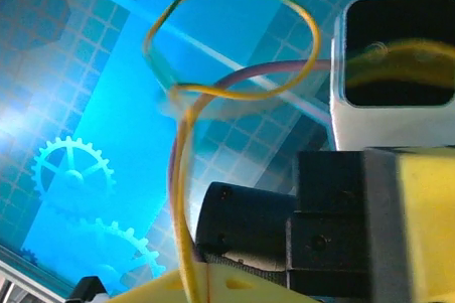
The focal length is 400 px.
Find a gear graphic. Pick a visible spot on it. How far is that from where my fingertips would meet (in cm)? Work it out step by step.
Where the fingertips would meet: pixel (209, 284), depth ≈ 9.3 cm
Gear graphic: pixel (85, 181), depth ≈ 67.9 cm
Ahead = object depth − fingertip depth = 67.9 − 9.3 = 58.6 cm
Right of the fingertips ≈ -20.6 cm
Down from the fingertips ≈ 4.1 cm
Distance = √(ahead² + right² + down²) = √(58.6² + (-20.6)² + 4.1²) = 62.3 cm
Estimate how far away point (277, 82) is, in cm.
58.4
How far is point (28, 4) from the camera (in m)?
0.61
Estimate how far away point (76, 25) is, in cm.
61.0
